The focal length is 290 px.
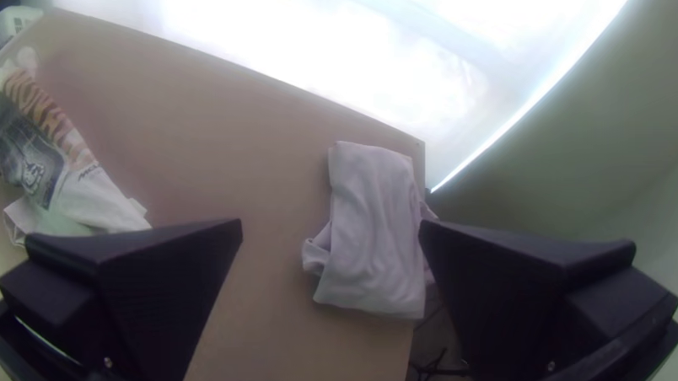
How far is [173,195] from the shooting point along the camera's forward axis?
1.312 ft

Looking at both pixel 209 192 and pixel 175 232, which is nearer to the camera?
pixel 175 232

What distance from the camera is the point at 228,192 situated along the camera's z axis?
0.440m

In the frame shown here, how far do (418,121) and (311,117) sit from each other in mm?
422

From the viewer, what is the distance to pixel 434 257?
0.101 m

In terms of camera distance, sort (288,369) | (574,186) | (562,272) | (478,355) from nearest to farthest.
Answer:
(562,272) → (478,355) → (288,369) → (574,186)

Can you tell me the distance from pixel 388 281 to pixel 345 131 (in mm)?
320

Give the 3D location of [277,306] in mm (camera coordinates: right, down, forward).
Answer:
(-87, 169, 388)

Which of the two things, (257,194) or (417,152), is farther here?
(417,152)

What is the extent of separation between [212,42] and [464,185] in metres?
1.045

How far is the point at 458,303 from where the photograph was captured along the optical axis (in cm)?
8.2

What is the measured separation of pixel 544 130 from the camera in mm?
701

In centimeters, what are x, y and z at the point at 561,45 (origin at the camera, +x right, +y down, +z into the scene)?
(58.5, -34.8, 51.4)

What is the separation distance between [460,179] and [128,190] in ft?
3.447

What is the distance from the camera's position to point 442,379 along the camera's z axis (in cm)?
114.8

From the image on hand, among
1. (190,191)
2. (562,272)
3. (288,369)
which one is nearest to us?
(562,272)

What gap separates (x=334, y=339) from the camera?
0.393 meters

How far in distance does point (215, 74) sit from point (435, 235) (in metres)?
0.585

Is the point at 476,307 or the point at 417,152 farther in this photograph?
the point at 417,152

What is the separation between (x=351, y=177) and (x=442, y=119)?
0.499 meters

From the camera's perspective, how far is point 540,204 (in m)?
0.754

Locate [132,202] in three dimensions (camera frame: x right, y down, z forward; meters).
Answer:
(-0.308, 0.029, 0.357)

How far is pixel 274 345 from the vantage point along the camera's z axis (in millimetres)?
360
